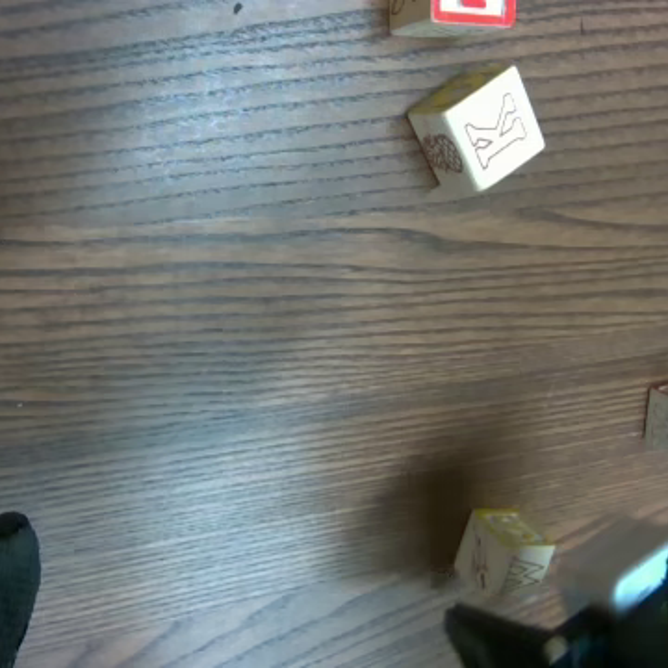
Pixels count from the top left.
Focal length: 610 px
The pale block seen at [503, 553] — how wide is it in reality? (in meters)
0.039
